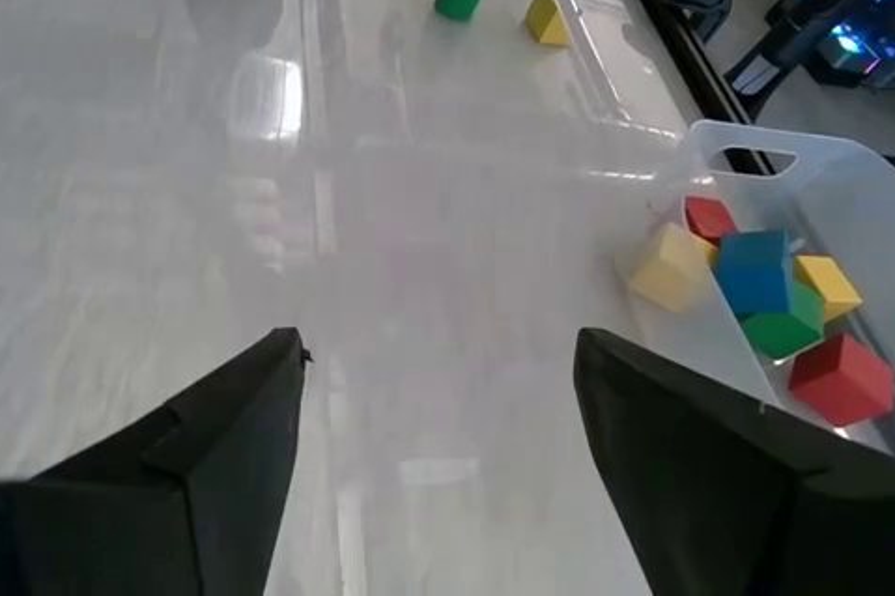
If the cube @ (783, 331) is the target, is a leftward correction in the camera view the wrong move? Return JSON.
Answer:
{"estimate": "yes"}
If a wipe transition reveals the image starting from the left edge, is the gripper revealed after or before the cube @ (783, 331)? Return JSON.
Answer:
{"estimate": "before"}
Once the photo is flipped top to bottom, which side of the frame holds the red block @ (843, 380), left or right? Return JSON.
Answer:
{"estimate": "right"}
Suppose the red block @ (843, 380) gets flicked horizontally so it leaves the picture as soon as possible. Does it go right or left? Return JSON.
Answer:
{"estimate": "right"}
